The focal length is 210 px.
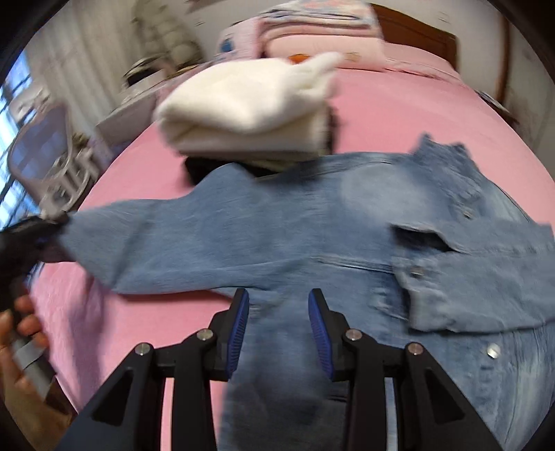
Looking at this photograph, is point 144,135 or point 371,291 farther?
point 144,135

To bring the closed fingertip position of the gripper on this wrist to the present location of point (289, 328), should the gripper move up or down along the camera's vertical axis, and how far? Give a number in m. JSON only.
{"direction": "down", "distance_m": 0.045}

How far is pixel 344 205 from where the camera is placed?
0.894 ft

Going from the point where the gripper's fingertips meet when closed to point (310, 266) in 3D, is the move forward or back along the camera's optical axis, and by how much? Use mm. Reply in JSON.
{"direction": "forward", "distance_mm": 82}

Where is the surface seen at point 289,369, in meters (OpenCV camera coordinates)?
(0.009, 0.113, 0.158)

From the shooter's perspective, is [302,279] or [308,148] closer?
[302,279]

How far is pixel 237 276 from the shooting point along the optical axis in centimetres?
20.9

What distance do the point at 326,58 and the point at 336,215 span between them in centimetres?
29.6

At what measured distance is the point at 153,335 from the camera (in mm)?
199

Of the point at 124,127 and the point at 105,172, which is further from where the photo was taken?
the point at 124,127

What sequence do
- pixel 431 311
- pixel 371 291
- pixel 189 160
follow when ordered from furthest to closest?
pixel 189 160
pixel 371 291
pixel 431 311

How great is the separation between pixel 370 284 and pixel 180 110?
1.087 feet

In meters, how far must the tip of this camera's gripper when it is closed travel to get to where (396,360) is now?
0.080

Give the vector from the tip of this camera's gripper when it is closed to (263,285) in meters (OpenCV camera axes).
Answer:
(-0.015, 0.009, 0.073)

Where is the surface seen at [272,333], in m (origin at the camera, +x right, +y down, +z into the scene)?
(-0.006, 0.087, 0.182)

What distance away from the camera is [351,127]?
0.412 m

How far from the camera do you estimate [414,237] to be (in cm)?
22.3

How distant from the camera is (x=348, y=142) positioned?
377 millimetres

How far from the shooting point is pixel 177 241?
26.4cm

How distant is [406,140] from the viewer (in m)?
0.366

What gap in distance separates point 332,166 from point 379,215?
0.344ft

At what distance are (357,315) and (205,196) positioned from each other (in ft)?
0.818

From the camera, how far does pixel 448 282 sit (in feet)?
0.530

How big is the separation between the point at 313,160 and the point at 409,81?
39.62 inches

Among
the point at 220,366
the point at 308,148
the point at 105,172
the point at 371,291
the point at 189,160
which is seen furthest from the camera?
the point at 105,172

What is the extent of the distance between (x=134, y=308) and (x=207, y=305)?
0.116 metres

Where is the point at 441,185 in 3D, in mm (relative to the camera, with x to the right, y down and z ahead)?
(267, -87, 267)
